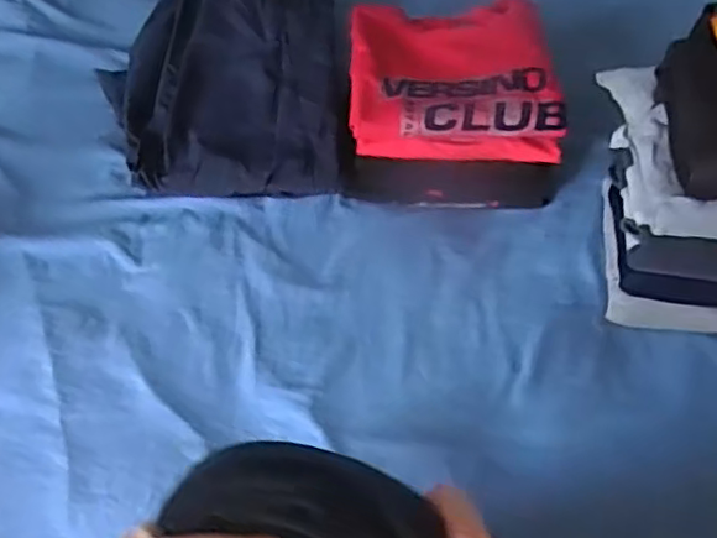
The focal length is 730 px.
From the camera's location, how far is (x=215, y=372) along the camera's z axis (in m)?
0.831

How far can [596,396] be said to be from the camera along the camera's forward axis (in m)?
0.863

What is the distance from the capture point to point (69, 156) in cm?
101.4

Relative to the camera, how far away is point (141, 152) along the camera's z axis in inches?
38.07

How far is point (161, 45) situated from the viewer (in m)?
1.062

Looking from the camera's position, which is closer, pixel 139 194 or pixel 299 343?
pixel 299 343

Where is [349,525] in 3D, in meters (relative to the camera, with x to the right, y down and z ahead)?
(-0.005, 0.106, 0.312)

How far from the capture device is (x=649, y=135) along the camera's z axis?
80.6cm

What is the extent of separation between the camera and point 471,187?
1007mm

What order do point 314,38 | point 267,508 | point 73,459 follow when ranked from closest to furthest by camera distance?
point 267,508, point 73,459, point 314,38

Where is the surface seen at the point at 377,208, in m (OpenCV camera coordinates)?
(0.024, -0.082, 1.001)

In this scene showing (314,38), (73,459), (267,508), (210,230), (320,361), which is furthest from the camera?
(314,38)

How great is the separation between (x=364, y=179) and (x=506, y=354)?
0.949 ft

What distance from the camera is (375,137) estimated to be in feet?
3.067

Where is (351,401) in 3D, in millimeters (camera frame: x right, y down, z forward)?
(-10, 147, 833)

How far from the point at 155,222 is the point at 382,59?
389 millimetres

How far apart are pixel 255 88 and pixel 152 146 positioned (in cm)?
17.2

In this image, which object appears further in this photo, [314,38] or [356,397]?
[314,38]

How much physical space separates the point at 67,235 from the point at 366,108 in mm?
428

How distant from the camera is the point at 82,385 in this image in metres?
0.805

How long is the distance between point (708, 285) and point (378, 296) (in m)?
0.359

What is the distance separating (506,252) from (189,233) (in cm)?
40.7
